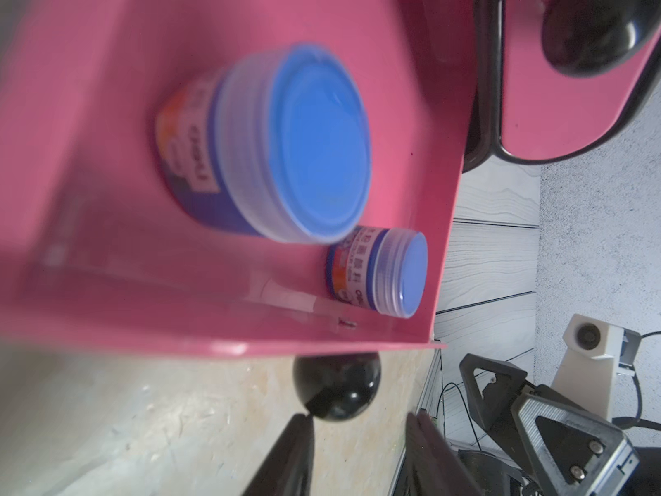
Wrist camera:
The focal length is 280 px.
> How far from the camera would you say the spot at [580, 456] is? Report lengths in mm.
I'd say 173 mm.
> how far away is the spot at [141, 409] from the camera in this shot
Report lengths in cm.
Maybe 11.0 cm.
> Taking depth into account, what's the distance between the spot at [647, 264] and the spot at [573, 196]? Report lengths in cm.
Estimated: 16.5 cm.
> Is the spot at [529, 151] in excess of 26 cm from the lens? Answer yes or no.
No
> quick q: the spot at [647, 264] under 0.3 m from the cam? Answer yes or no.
No
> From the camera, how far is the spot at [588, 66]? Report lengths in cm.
The depth is 8.0 cm.
